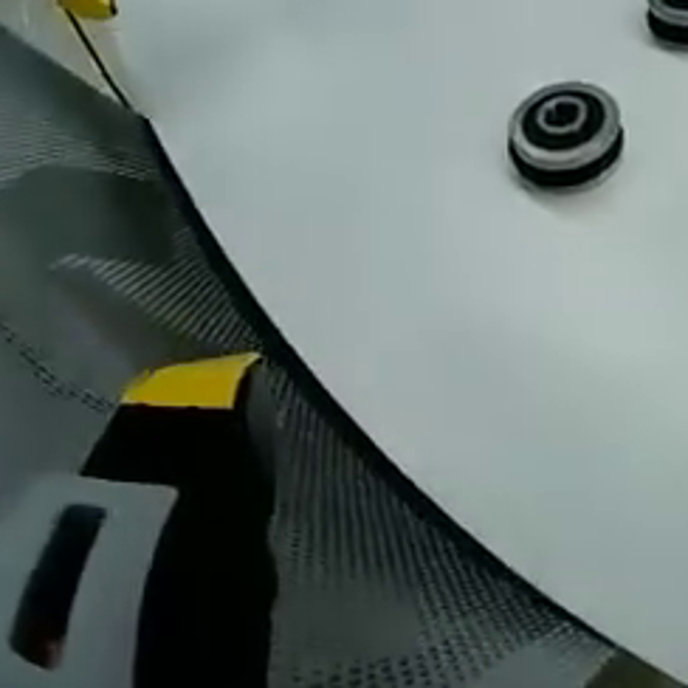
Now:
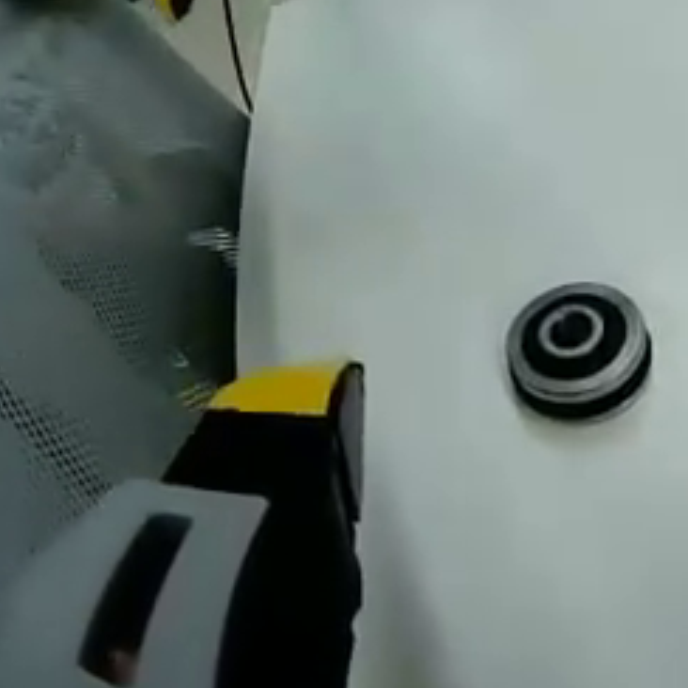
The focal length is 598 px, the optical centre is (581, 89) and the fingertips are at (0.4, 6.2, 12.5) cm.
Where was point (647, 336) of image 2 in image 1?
[617, 112]
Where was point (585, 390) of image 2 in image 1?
[580, 156]
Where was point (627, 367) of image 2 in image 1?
[611, 134]
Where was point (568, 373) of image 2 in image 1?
[564, 145]
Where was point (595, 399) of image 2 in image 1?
[589, 163]
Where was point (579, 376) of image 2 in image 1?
[573, 146]
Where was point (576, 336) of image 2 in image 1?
[567, 118]
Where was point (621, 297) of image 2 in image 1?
[593, 88]
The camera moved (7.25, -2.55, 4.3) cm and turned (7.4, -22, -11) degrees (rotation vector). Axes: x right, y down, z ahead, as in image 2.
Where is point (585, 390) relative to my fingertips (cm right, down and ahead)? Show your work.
Same point in image 1: (580, 156)
Lens distortion: significant, but it mostly cancels in the depth
Without the rotation = (580, 156) rotated by (-7.4, 22, 11) degrees = (800, 266)
Parallax in x = 800 - 585 = 215 px
Pixels from centre = 800 - 581 = 219 px
Depth = (focal length * move right - pixels from centre * move ahead) / parallax = (598 * 7.25 - 219 * 4.3) / 215 = (4335.5 - 941.7) / 215 = 3393.8 / 215 = 15.8 cm
Right of the camera: about 0.1 cm
Down from the camera: about 8.7 cm
From the fingertips = (right, down, depth) - fingertips = (0.1, 8.7, 15.8) - (0.4, 6.2, 12.5) = (-0.3, 2.5, 3.3) cm
Between the fingers? no
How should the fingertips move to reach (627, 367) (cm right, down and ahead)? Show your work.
Same point in image 1: (611, 134)
Lens distortion: significant, but it mostly cancels in the depth
Without the rotation = (611, 134) rotated by (-7.4, 22, 11) degrees = (841, 251)
Parallax in x = 841 - 627 = 214 px
Pixels from centre = 841 - 581 = 260 px
Depth = (focal length * move right - pixels from centre * move ahead) / parallax = (598 * 7.25 - 260 * 4.3) / 214 = (4335.5 - 1118) / 214 = 3217.5 / 214 = 15.0 cm
Right of the camera: about 1.2 cm
Down from the camera: about 7.6 cm
From the fingertips = (right, down, depth) - fingertips = (1.2, 7.6, 15.0) - (0.4, 6.2, 12.5) = (0.8, 1.4, 2.5) cm
Between the fingers? no
